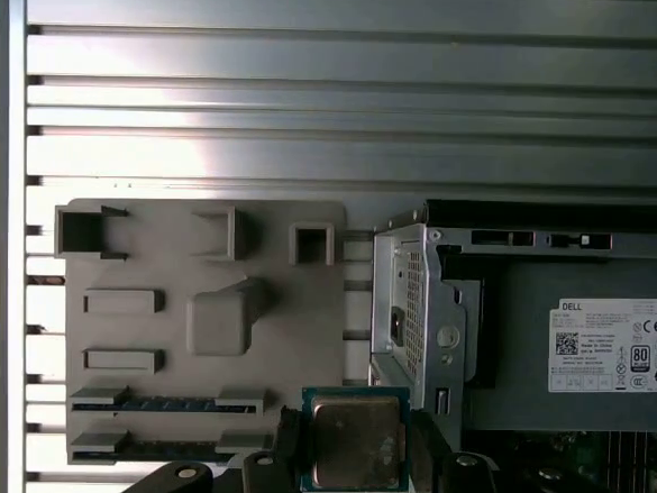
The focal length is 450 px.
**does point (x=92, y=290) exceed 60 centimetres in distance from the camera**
no

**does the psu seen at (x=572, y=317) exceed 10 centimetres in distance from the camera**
yes

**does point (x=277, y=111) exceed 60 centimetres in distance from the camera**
no

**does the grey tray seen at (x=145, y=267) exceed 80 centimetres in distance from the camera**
no

